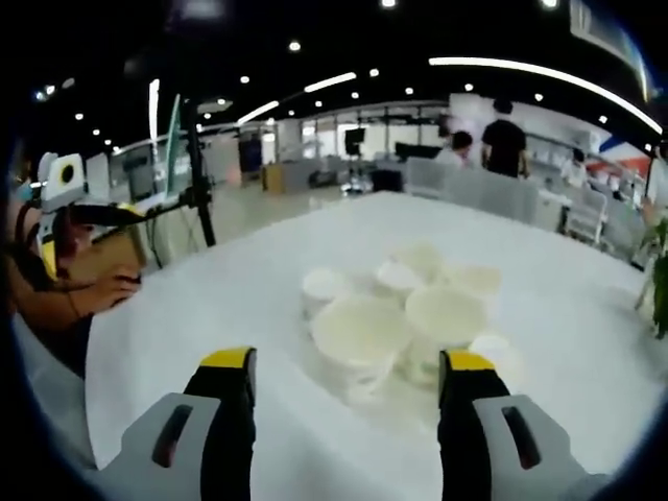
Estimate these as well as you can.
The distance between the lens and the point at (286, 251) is 47.0 cm.
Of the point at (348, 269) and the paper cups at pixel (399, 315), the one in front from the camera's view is the paper cups at pixel (399, 315).
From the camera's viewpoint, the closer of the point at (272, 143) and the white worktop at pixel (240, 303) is the white worktop at pixel (240, 303).
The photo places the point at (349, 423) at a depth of 15.3 cm.
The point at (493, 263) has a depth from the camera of 39.5 cm.
